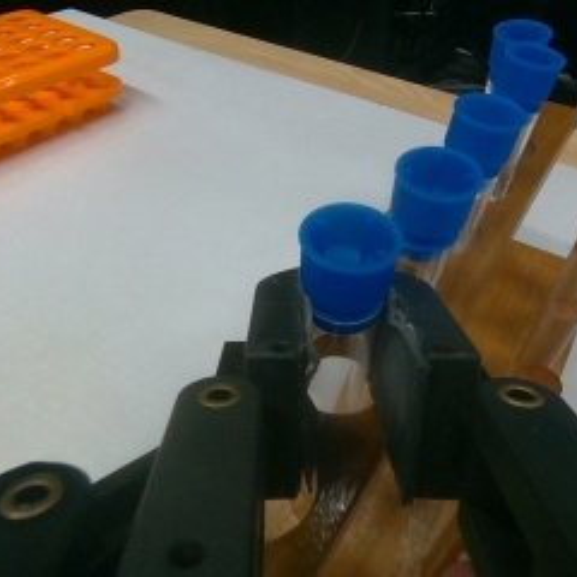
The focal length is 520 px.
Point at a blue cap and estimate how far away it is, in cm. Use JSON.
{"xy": [349, 236], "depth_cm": 7.7}
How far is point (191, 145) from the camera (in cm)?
35.6
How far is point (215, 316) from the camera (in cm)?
24.3
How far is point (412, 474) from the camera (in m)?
0.077
